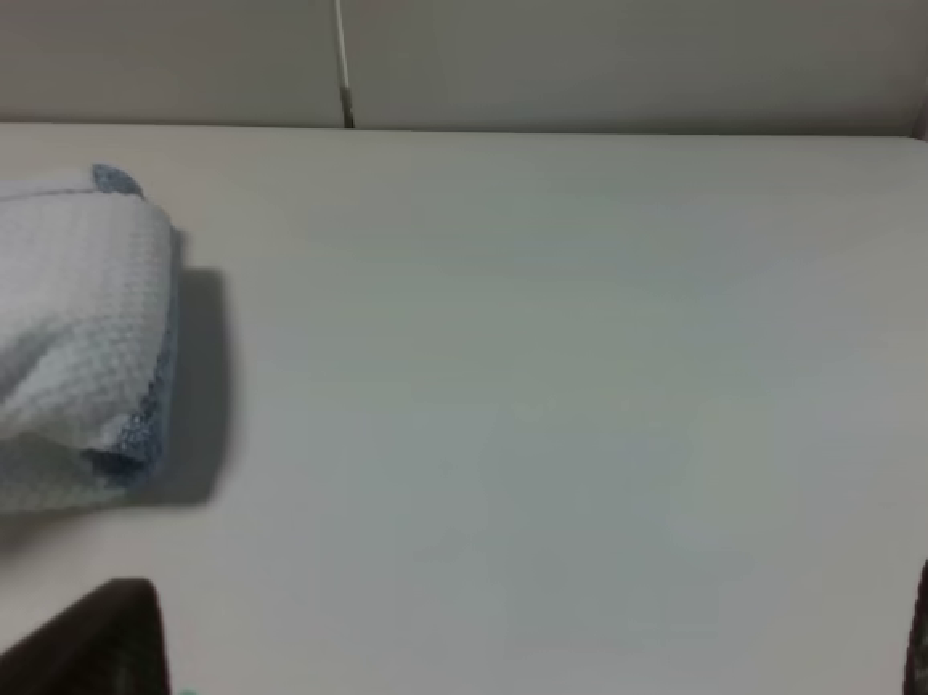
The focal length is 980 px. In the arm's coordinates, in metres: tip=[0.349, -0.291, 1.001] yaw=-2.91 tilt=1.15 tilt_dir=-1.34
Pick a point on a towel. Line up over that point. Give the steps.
Towel: pixel (74, 328)
Going straight down, the gripper lands: below the image
Offset right in the image ~ -0.184 m
Offset up in the image ~ 0.253 m
Image right, in the arm's axes = (cos(yaw), sin(yaw)) = (cos(-2.91), sin(-2.91)) = (-0.973, -0.230)
Image up, in the arm's axes = (-sin(yaw), cos(yaw)) = (0.230, -0.973)
Move = offset right * image right + offset up * image up = -0.184 * (-0.973, -0.230) + 0.253 * (0.230, -0.973) = (0.237, -0.204) m
New position = tip + move = (0.349, -0.291) + (0.237, -0.204) = (0.586, -0.495) m
Distance to move = sqrt(0.237**2 + (-0.204)**2) = 0.313 m
Lined up already (within 0.02 m)? 0.313 >= 0.02, so no
